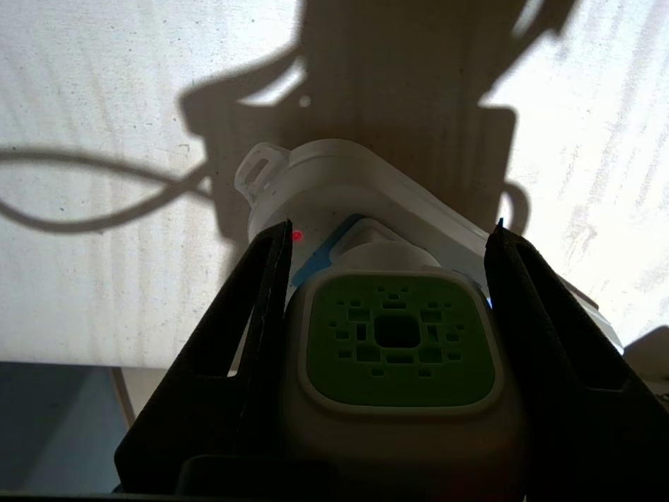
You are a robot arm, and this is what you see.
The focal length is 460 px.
1. Out of the spot at (437,149) and the white power strip at (336,173), which one is the farther away?
A) the white power strip at (336,173)
B) the spot at (437,149)
B
2. I'd like the distance from the camera to the spot at (502,185).
A) 10.1 cm
B) 19.1 cm
B
3. What's the z-distance of the spot at (151,176) from the camera?
A) 39.3 cm
B) 18.9 cm
B
4. Depth to the spot at (49,93), please.
A) 9.5 cm
B) 17.1 cm
B
5. the depth at the spot at (512,214)?
A) 10.1 cm
B) 19.8 cm
B
6. How far apart, point to point, are the spot at (151,176) and the white power strip at (336,173)?
A) 4.6 cm
B) 2.4 cm
C) 8.7 cm
C
7. Is the spot at (83,73) out past 29 cm from the camera?
A) No
B) Yes
A
8. Please report the distance between the lens and the spot at (393,132).
A) 37.7 cm
B) 17.8 cm
B
